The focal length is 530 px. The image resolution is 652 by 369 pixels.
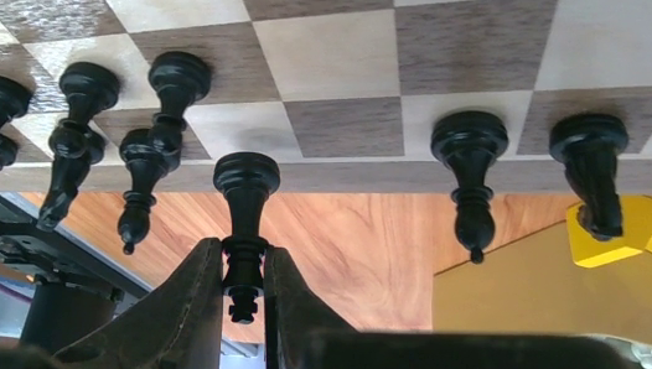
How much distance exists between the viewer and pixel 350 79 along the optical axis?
13.2cm

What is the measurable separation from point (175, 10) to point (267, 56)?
2.4 centimetres

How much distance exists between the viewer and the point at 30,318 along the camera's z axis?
0.36 meters

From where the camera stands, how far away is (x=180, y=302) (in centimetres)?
9.6

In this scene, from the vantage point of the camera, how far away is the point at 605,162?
0.14 m

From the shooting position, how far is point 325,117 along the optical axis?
0.484 ft

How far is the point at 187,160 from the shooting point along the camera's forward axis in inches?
6.87

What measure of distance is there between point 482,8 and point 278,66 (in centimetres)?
4.7

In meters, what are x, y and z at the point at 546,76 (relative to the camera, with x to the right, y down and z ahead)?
(0.049, -0.025, 0.127)

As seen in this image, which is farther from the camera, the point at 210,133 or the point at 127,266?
the point at 127,266

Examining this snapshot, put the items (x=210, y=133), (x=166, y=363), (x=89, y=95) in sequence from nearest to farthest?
(x=166, y=363) < (x=89, y=95) < (x=210, y=133)

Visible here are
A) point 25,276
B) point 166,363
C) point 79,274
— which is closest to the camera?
point 166,363

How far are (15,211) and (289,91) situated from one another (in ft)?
0.81

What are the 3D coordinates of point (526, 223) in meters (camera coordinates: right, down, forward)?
(0.090, 0.018, 0.254)

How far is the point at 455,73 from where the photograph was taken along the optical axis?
0.13m

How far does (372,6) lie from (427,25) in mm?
13

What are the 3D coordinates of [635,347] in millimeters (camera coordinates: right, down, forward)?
(205, 109, 380)

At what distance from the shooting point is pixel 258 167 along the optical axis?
152mm

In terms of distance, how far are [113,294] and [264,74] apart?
31.7 centimetres

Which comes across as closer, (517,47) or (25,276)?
(517,47)

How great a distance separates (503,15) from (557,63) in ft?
0.07

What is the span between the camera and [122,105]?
0.15 metres
